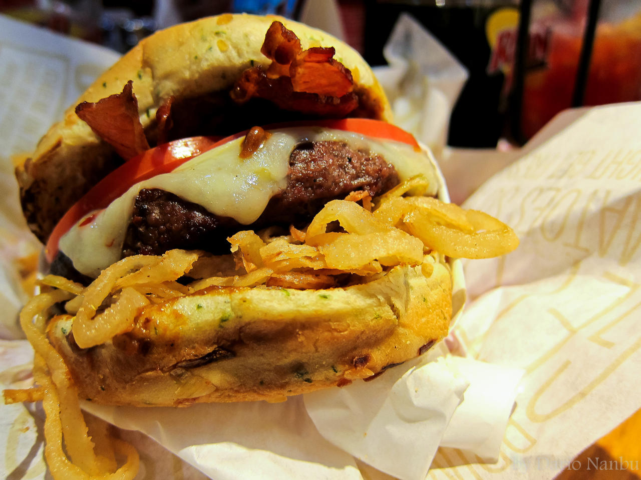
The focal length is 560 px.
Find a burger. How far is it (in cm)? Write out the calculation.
Location: (240, 222)
Edge pixels: (36, 233), (505, 226)
Size in pixels = sqrt((505 - 36)^2 + (233 - 226)^2) = 469 px
Physical size: about 12.2 cm
Depth = focal length * physical size / size in pixels = 560 * 12.2 / 469 = 14.6 cm
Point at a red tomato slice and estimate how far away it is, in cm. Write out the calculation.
Location: (183, 154)
Edge pixels: (52, 231), (401, 128)
Size in pixels = sqrt((401 - 52)^2 + (231 - 128)^2) = 364 px
Physical size: about 10.2 cm
Depth = focal length * physical size / size in pixels = 560 * 10.2 / 364 = 15.7 cm
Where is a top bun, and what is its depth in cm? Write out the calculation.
Location: (157, 82)
Edge pixels: (16, 172), (316, 29)
Size in pixels = sqrt((316 - 16)^2 + (172 - 29)^2) = 332 px
Physical size: about 9.4 cm
Depth = focal length * physical size / size in pixels = 560 * 9.4 / 332 = 15.9 cm
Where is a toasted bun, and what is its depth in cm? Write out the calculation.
Location: (263, 339)
Edge pixels: (71, 371), (449, 310)
Size in pixels = sqrt((449 - 71)^2 + (371 - 310)^2) = 383 px
Physical size: about 9.4 cm
Depth = focal length * physical size / size in pixels = 560 * 9.4 / 383 = 13.7 cm
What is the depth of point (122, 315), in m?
0.128
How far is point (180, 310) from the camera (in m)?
0.132
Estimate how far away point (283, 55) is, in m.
0.140
